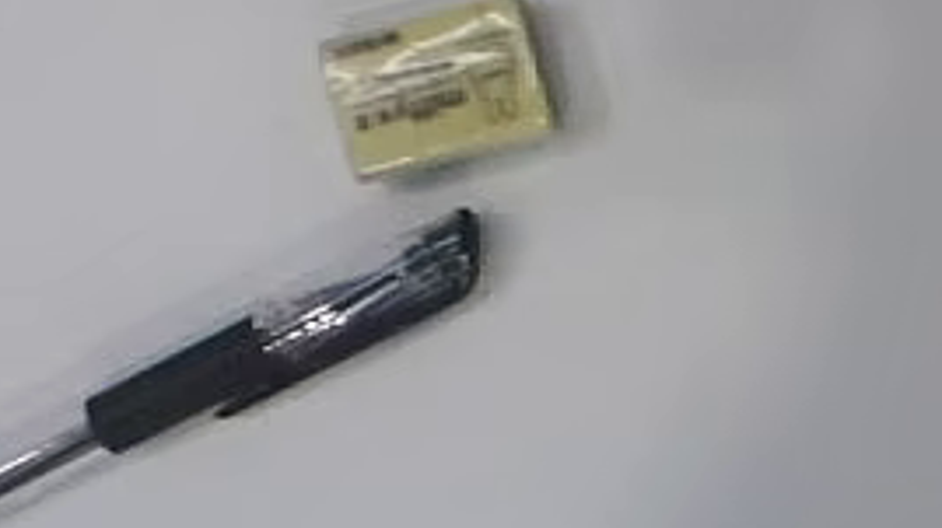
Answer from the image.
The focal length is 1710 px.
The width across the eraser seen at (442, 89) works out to 3.3 cm.
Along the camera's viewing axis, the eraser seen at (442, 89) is 26.3 cm out.
